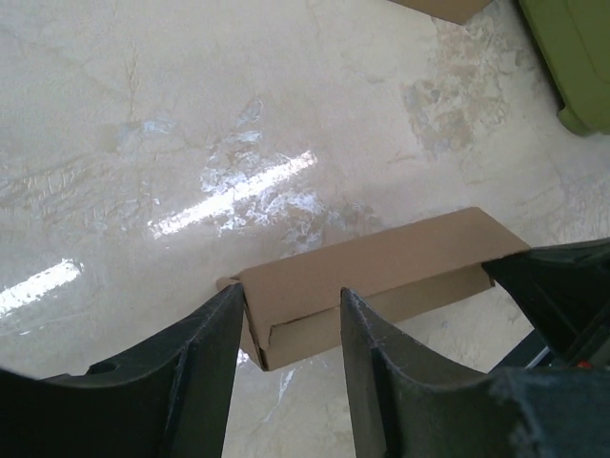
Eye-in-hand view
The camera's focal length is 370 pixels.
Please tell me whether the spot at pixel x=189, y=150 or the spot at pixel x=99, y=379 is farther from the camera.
the spot at pixel x=189, y=150
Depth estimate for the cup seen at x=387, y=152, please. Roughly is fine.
I don't see the cup anywhere in the frame.
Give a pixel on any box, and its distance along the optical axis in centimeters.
x=381, y=272, 22 centimetres
